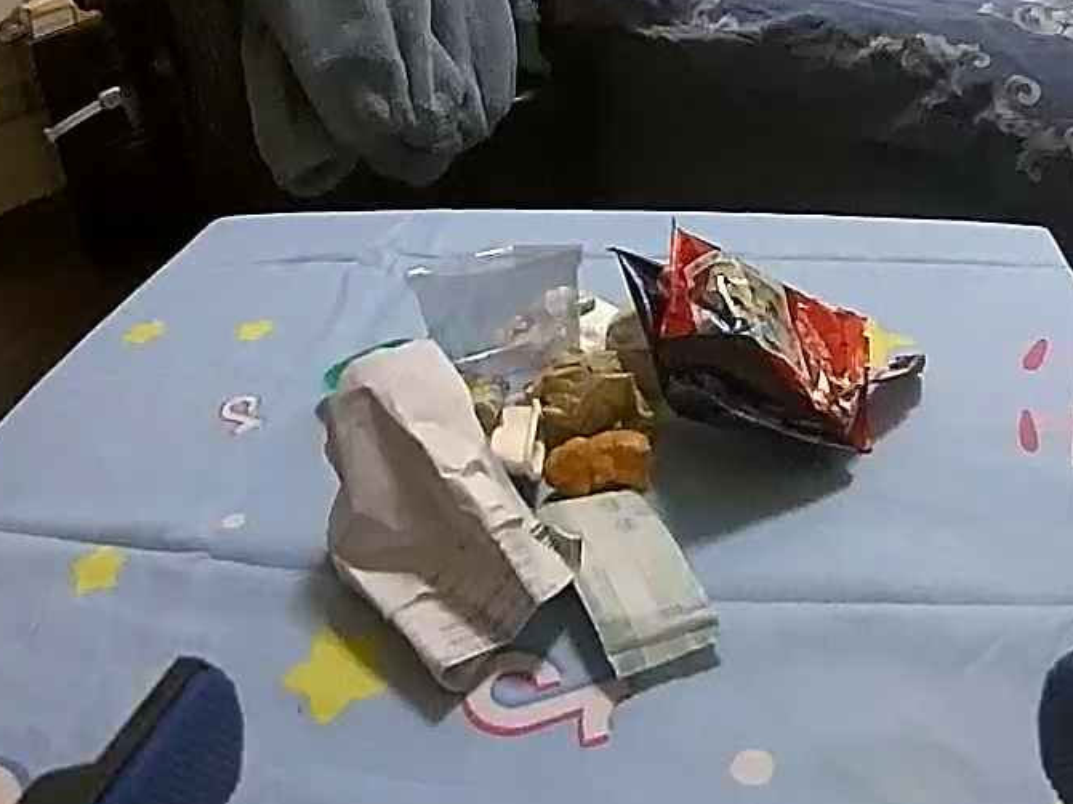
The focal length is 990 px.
For a grab at the centre of this view, which way would the grab be too far relative to the red snack packet seen at (758, 343), right or left?
Left.
If pixel rows were numbered from the bottom of the photo upward, which of the pale green packet seen at (638, 591) or the red snack packet seen at (758, 343) would sit on a higher-numbered row?
The red snack packet.
